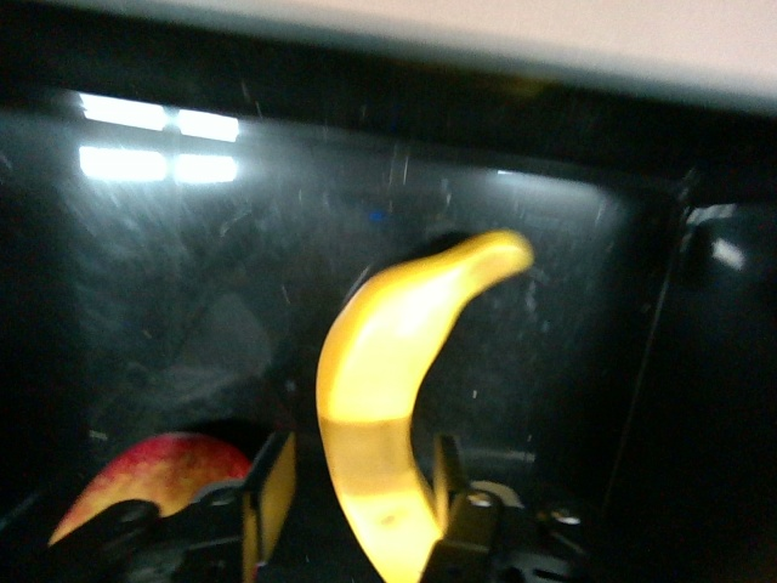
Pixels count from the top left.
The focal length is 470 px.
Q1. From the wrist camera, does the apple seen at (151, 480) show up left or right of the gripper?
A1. Relative to my fingers, the apple seen at (151, 480) is on my left.

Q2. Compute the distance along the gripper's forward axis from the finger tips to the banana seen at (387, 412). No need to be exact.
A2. Measured along the approach axis, the fingertips are short of the banana seen at (387, 412) by 1 cm.

